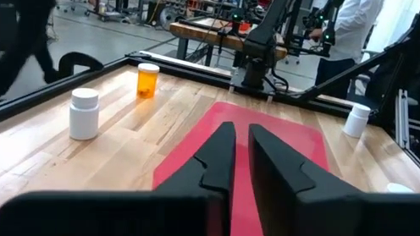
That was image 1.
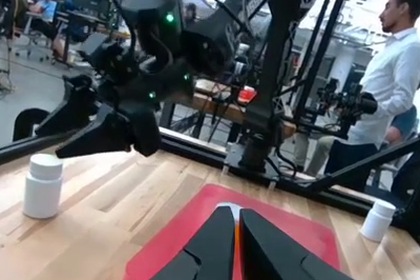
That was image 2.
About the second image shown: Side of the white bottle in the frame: left.
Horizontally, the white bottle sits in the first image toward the left.
